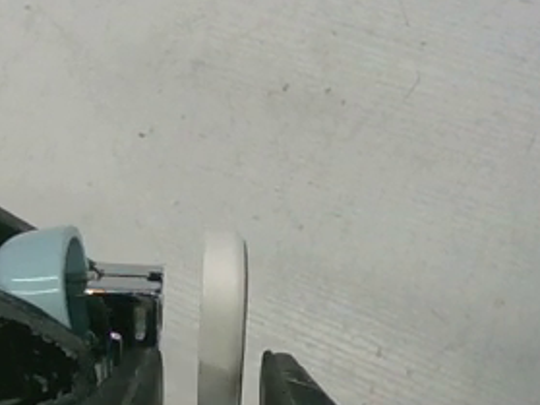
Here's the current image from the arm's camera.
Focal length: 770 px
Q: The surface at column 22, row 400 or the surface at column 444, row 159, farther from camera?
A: the surface at column 444, row 159
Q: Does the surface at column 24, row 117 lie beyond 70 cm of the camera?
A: no
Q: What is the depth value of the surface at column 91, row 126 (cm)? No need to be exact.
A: 44 cm
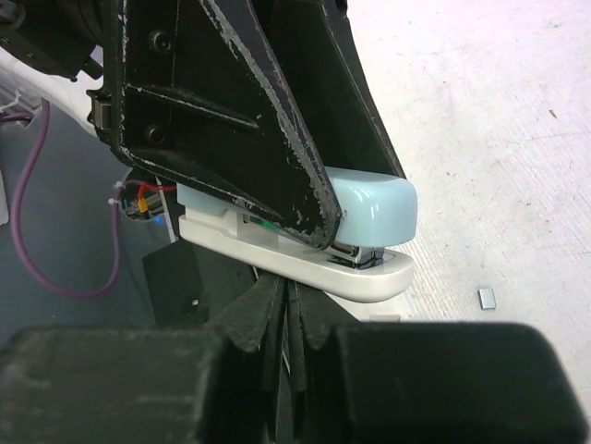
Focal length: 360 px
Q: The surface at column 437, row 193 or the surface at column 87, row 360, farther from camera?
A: the surface at column 437, row 193
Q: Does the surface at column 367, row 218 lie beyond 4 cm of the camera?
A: yes
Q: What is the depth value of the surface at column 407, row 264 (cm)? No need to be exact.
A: 10 cm
